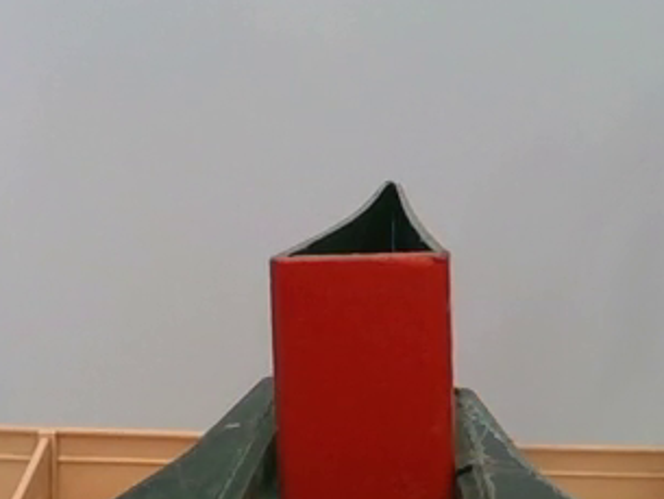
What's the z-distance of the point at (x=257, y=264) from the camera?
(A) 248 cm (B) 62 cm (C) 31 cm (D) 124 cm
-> (B)
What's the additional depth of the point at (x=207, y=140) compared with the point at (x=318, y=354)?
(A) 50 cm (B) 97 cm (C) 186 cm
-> (A)
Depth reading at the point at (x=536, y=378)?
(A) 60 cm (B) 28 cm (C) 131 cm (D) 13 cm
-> (A)
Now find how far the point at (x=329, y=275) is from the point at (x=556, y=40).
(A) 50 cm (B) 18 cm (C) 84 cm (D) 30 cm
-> (A)
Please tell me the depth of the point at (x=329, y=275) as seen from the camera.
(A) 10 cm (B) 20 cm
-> (A)
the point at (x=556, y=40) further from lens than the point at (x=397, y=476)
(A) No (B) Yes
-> (B)
